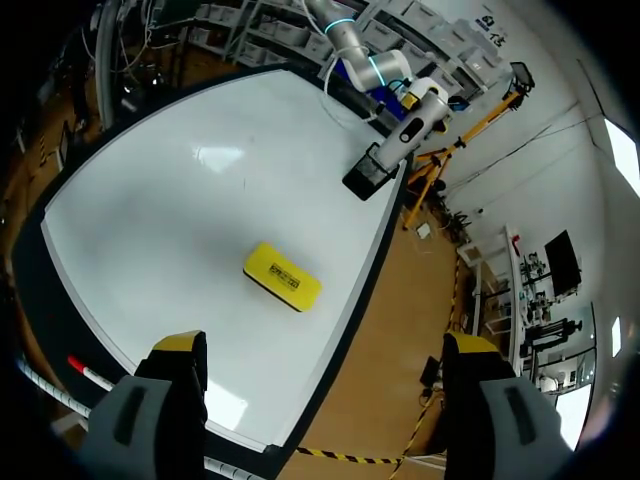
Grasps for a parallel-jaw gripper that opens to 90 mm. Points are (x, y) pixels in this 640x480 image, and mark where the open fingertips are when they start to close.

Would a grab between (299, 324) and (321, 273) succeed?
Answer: No

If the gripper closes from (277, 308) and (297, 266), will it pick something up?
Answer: Yes

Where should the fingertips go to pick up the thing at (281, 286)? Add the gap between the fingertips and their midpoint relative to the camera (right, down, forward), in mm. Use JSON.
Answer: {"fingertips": [[268, 306], [294, 260]], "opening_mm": 83, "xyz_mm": [-62, 54, 298]}

